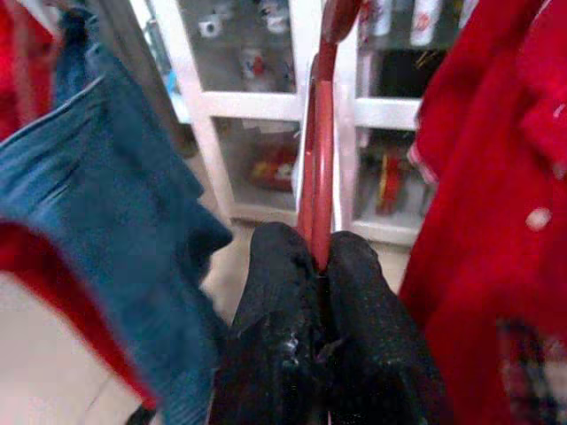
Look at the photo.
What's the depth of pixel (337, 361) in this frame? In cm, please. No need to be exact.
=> 6 cm
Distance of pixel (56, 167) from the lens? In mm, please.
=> 259 mm
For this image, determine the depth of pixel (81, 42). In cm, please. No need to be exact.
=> 33 cm
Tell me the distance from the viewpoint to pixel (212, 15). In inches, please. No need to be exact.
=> 33 in
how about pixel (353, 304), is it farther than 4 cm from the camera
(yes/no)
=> Yes
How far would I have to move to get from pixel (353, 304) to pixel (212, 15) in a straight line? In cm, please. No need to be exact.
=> 91 cm
